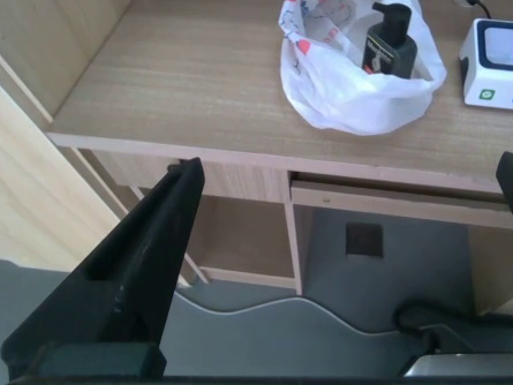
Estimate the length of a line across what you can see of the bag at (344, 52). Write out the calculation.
Actual size ≈ 20.7 cm
Edge pixels: (281, 52), (437, 52)
Size in the image = 437 − 281 = 156 px
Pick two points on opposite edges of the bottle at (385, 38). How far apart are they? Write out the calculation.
Actual size ≈ 5.6 cm
Edge pixels: (367, 36), (414, 42)
Size in the image = √((414 − 367)² + (42 − 36)²) = 47 px
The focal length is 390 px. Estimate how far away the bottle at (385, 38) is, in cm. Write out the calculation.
Distance = focal length × actual size / size in the image = 390 × 5.6 / 47 = 46.5 cm
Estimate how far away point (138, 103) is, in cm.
52.2
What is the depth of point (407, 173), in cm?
47.6
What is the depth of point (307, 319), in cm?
105.1
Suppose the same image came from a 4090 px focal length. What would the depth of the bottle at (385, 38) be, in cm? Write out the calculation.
Distance = focal length × actual size / size in the image = 4090 × 5.6 / 47 = 487.3 cm
